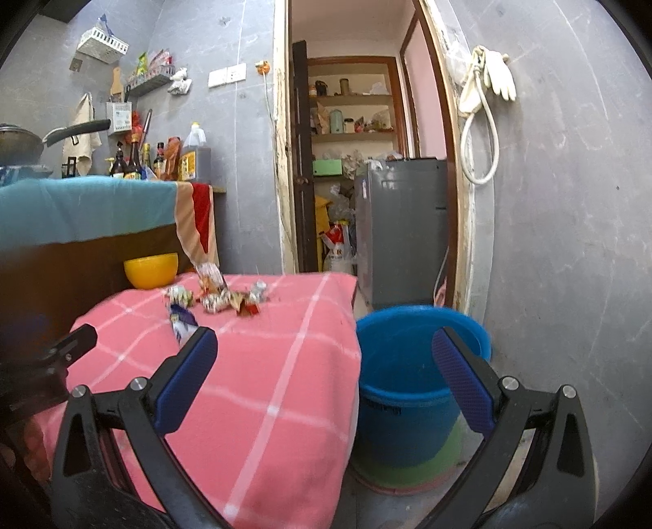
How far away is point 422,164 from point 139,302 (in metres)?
1.286

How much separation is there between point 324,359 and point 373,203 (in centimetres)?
105.7

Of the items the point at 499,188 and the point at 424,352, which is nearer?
the point at 424,352

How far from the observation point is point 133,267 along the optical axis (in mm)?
401

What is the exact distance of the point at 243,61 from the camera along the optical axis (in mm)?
749

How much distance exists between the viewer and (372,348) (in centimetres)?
47.8

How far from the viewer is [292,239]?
36.22 inches

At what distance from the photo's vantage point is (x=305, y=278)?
49.4cm

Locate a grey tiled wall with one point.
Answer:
(571, 244)

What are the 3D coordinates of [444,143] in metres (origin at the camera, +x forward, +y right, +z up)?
(1.246, 0.729, 0.684)

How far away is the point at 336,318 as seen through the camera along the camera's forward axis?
0.306m

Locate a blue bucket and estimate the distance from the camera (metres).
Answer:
(411,366), 0.499 metres

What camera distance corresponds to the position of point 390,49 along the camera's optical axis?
64.40 inches

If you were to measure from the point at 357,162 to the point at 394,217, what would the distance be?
92.8 cm

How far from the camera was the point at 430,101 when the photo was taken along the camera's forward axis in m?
1.299

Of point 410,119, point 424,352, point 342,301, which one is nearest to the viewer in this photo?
point 342,301

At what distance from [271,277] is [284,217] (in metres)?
0.410

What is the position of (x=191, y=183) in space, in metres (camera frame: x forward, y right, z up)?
(0.641, -0.382, 0.220)

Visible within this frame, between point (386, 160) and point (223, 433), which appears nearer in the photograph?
point (223, 433)
